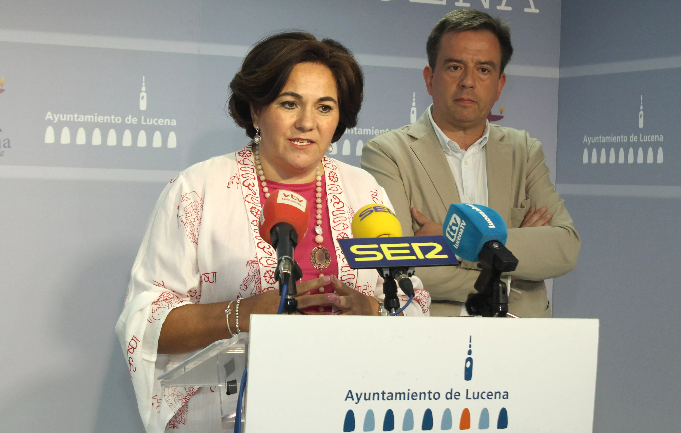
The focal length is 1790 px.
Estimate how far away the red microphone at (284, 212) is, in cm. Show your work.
Edge pixels: (271, 192), (271, 243)
True size across the view ≈ 6.4 cm
Size in pixels = 243 - 192 = 51 px
Depth = focal length · true size / size in pixels = 1790 · 6.4 / 51 = 224.6 cm
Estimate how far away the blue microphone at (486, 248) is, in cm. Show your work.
Edge pixels: (467, 203), (502, 316)
True size across the view ≈ 14.8 cm
Size in pixels = √((502 - 467)² + (316 - 203)²) = 118 px
Depth = focal length · true size / size in pixels = 1790 · 14.8 / 118 = 224.5 cm
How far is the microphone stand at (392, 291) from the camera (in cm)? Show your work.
Edge pixels: (395, 267), (395, 315)
True size across the view ≈ 6.0 cm
Size in pixels = 315 - 267 = 48 px
Depth = focal length · true size / size in pixels = 1790 · 6.0 / 48 = 223.8 cm
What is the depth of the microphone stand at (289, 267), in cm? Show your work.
Edge pixels: (283, 222), (291, 313)
True size across the view ≈ 11.2 cm
Size in pixels = √((291 - 283)² + (313 - 222)²) = 91 px
Depth = focal length · true size / size in pixels = 1790 · 11.2 / 91 = 220.3 cm
